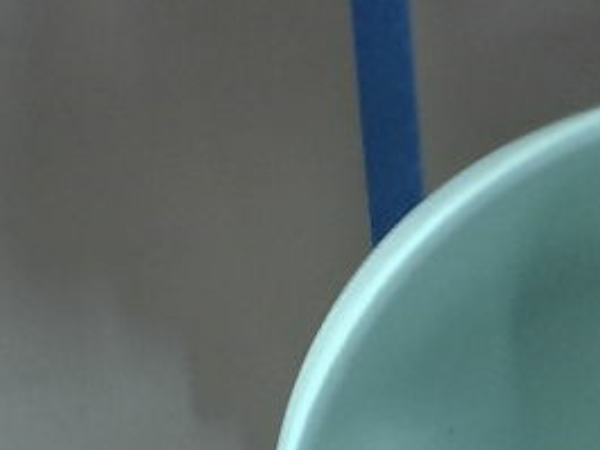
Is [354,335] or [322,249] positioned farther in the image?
[322,249]

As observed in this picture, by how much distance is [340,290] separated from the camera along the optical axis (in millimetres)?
190

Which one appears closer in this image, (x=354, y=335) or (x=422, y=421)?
(x=354, y=335)

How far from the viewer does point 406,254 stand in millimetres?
167

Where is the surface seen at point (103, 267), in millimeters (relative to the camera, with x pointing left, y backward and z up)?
(35, -183, -8)

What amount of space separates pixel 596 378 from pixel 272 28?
0.09 m

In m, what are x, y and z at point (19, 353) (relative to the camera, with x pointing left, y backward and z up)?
(0.050, -0.185, -0.023)

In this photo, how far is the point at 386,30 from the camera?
0.588 ft

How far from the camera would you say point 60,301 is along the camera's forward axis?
18.4 cm

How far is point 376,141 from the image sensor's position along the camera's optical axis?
0.604 feet

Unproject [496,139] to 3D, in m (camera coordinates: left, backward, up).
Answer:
(-0.034, -0.187, 0.015)

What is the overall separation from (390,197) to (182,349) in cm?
4.6

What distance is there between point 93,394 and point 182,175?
0.143ft

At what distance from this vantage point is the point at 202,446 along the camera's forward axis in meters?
0.19

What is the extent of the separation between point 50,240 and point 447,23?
0.08m

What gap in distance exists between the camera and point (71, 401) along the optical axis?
0.19m

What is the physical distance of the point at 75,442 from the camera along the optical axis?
0.19m

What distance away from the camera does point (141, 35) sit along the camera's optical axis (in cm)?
17.4

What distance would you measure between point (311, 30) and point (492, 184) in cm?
3.9

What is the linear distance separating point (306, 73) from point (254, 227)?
0.093 ft
